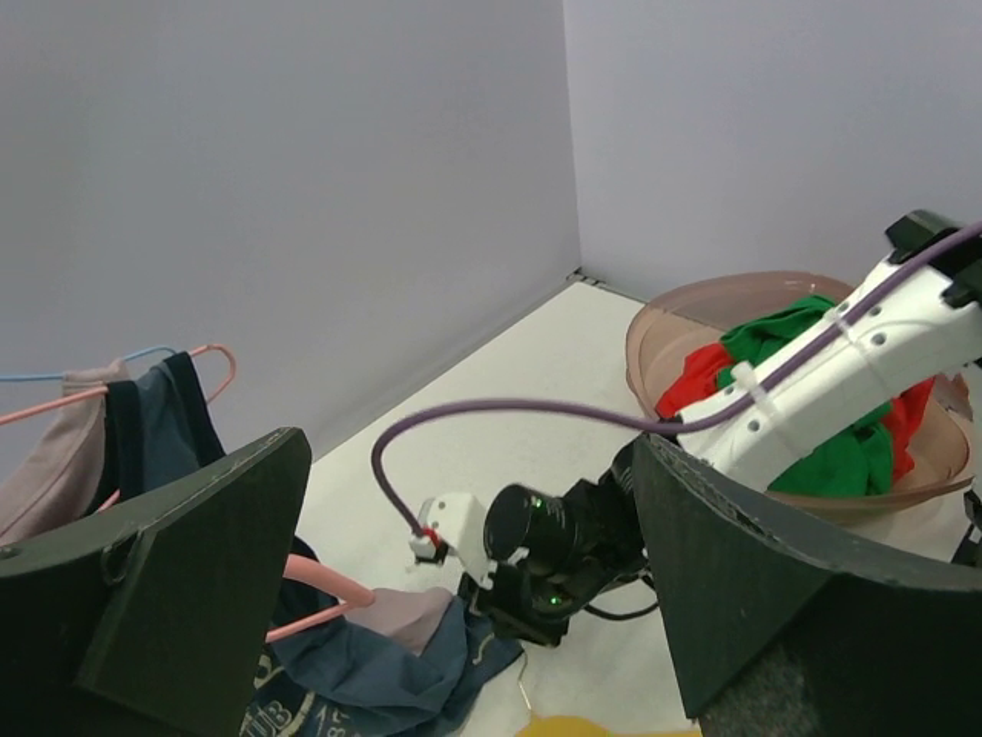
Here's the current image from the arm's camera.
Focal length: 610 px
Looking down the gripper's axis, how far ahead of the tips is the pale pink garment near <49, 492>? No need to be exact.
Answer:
The approach-axis offset between the TCP and the pale pink garment near <49, 492> is 0.12 meters.
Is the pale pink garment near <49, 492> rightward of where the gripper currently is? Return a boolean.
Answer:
false
